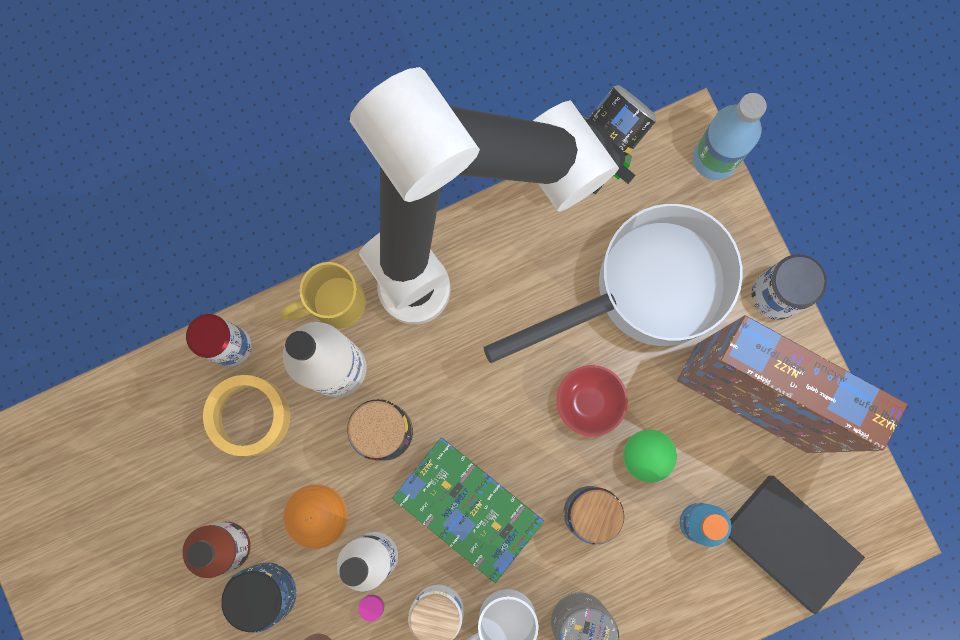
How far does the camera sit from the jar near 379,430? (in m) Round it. 1.4
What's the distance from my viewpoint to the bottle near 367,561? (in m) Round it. 1.3
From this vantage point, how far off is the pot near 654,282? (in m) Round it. 1.5
